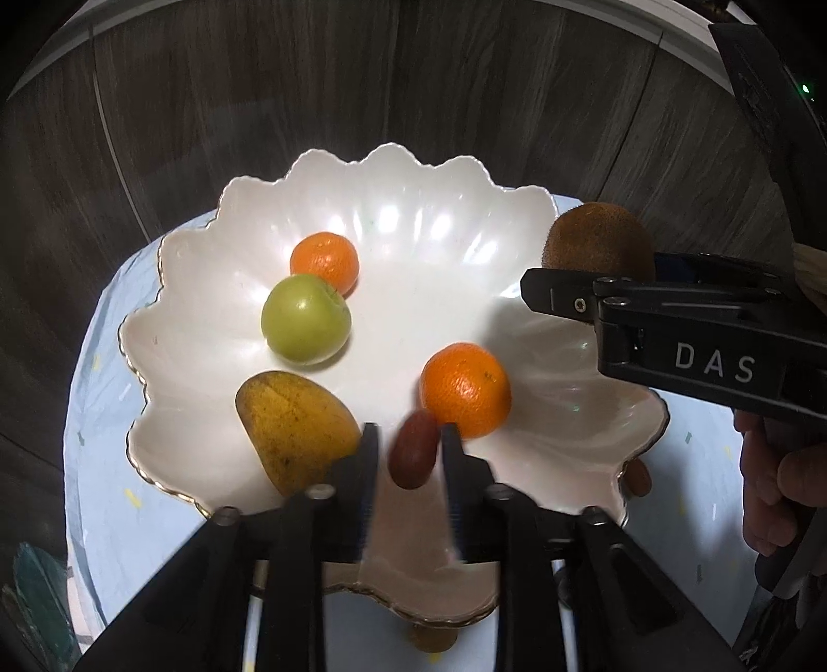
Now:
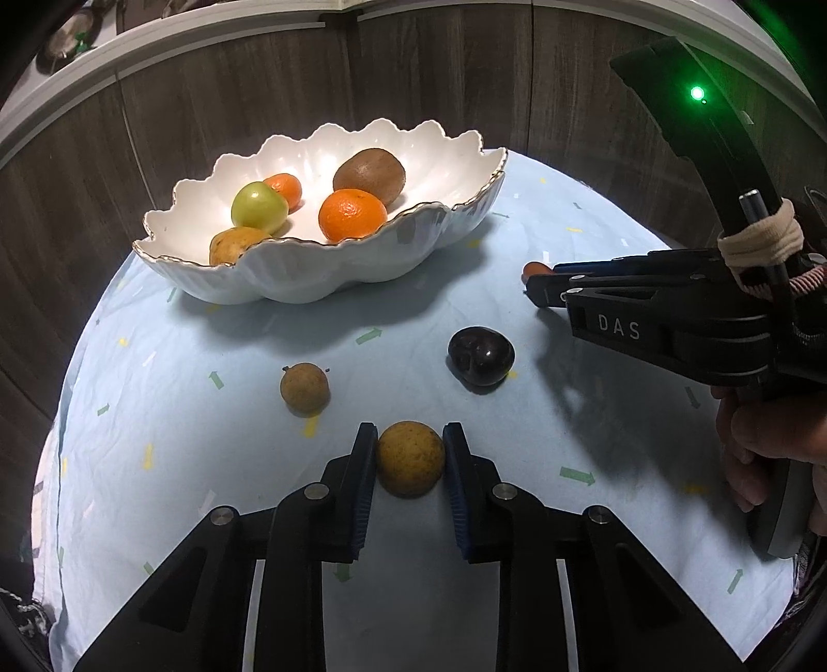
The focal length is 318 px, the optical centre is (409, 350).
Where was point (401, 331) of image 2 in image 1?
hidden
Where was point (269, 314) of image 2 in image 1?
hidden
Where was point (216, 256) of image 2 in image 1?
[283, 481]
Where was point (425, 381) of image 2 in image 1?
hidden
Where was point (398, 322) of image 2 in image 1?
hidden
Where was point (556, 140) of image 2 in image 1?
[631, 205]
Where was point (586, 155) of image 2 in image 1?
[657, 232]
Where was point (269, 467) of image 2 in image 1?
out of view
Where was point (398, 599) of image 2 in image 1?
out of view
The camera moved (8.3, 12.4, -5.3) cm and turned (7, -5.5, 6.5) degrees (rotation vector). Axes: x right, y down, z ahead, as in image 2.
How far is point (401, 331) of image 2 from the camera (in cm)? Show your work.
In image 1: hidden, so can't triangulate
Depth by eye ≈ 16.8 cm
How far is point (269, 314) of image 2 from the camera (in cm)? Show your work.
In image 1: hidden, so can't triangulate
Depth by eye ≈ 18.3 cm
